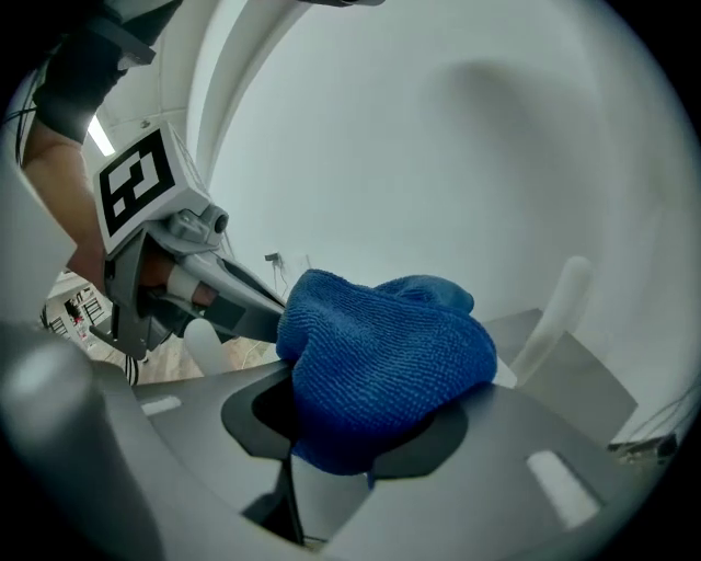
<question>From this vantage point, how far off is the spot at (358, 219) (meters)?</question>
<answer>It's roughly 0.416 meters from the lens.</answer>
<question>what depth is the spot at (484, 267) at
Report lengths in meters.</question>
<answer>Close to 0.271 meters.</answer>
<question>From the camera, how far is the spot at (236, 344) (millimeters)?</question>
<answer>It's roughly 803 millimeters from the lens.</answer>
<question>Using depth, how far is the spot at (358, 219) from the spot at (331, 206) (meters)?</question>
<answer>Just about 0.103 meters.</answer>
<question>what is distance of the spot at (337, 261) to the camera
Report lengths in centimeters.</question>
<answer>I'd say 52.9 centimeters.</answer>
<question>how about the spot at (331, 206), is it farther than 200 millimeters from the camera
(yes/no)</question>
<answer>yes</answer>
